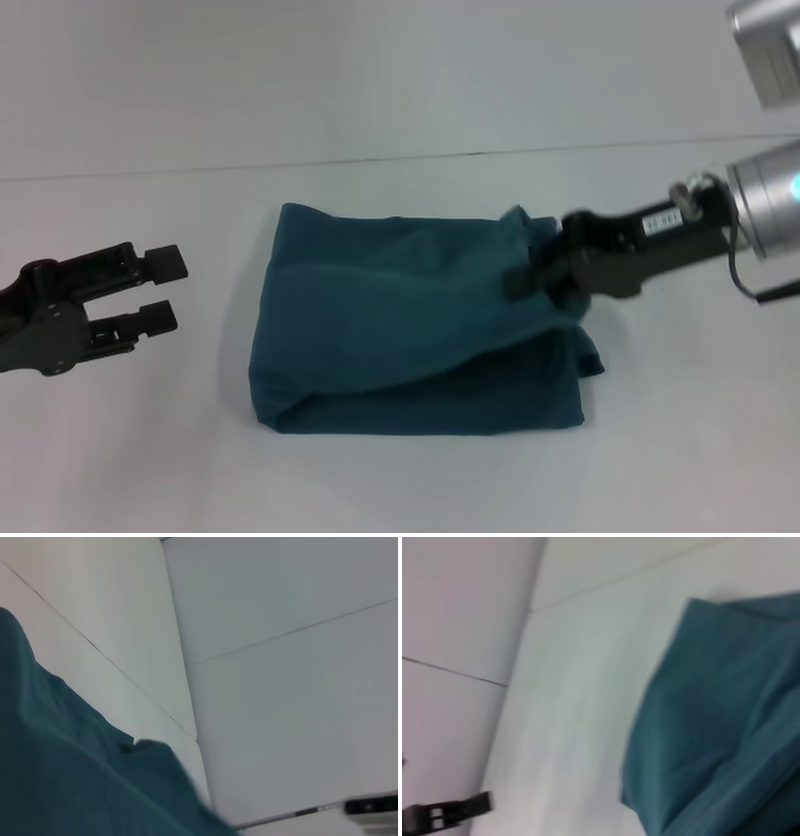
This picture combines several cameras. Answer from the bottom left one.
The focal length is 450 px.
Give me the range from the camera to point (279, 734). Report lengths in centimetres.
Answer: 94.2 centimetres
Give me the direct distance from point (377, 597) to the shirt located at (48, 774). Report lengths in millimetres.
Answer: 840 millimetres
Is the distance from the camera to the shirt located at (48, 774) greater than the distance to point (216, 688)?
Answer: no
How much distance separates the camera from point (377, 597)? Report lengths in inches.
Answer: 38.0 inches
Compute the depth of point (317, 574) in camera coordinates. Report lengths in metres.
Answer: 1.025 metres
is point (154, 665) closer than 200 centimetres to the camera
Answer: yes
